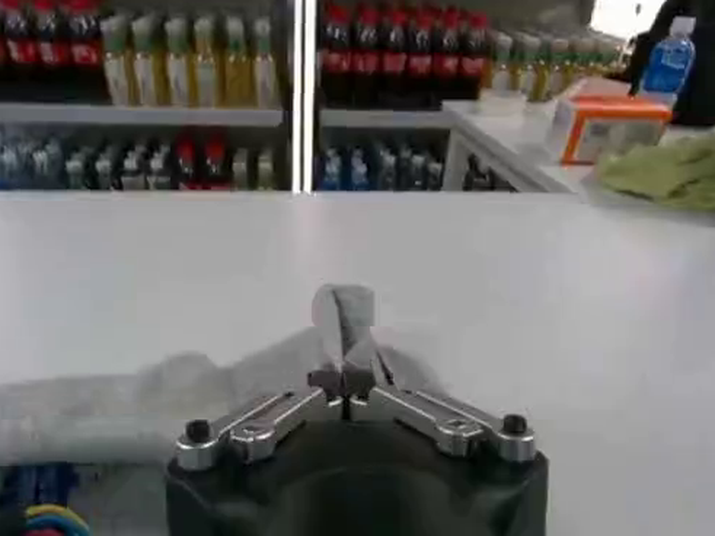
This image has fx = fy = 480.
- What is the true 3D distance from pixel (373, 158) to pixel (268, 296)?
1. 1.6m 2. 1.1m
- 2.
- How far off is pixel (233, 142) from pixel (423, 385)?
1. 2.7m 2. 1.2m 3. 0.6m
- 2.
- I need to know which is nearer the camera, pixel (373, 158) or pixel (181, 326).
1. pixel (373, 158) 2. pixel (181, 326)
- 2.
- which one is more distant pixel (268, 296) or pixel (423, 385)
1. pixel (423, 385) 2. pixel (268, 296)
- 2.
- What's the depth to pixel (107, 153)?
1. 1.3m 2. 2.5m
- 1.
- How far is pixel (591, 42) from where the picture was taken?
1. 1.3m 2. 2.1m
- 1.
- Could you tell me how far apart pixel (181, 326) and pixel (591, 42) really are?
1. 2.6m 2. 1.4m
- 2.
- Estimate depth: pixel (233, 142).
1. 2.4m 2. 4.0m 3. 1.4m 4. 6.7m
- 3.
